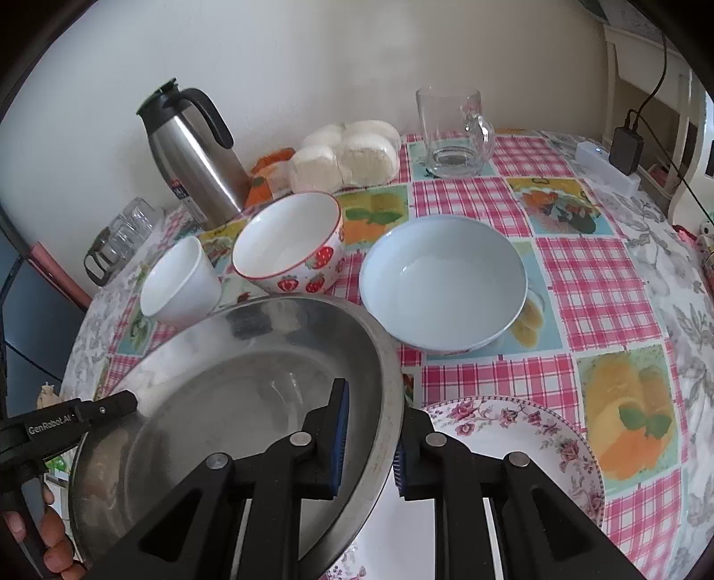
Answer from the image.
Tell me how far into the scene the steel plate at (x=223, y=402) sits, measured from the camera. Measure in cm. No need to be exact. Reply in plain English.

Looks like 15 centimetres.

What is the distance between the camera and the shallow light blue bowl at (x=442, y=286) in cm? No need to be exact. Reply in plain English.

It's about 20 centimetres away.

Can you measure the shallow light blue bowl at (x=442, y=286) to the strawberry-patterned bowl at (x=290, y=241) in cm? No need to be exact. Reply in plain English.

They're about 18 centimetres apart.

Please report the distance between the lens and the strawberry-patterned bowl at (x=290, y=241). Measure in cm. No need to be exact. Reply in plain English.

The strawberry-patterned bowl at (x=290, y=241) sits about 29 centimetres away.

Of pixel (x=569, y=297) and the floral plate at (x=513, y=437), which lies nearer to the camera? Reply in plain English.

That would be the floral plate at (x=513, y=437).

